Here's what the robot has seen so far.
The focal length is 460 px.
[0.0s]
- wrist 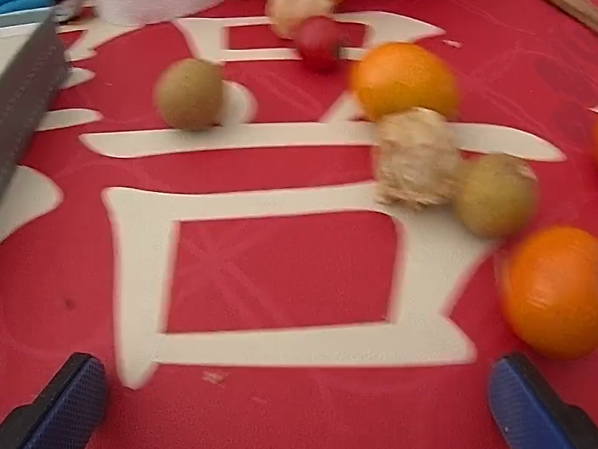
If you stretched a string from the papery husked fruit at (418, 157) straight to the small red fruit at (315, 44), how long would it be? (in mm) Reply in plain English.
Around 74 millimeters.

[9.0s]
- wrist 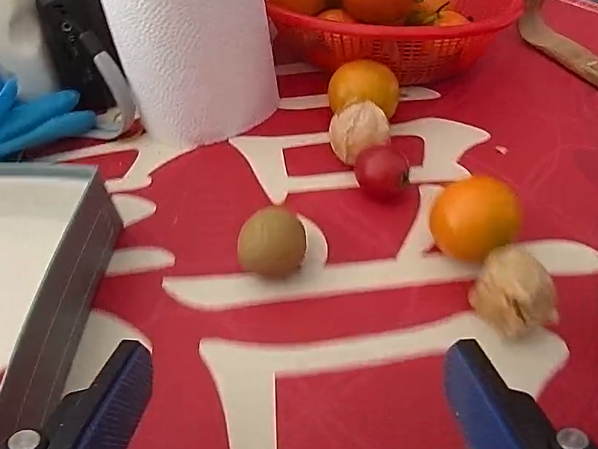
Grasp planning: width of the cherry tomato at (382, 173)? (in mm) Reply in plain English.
Around 22 millimeters across.

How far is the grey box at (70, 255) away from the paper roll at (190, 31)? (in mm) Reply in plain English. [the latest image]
Looks like 108 millimeters.

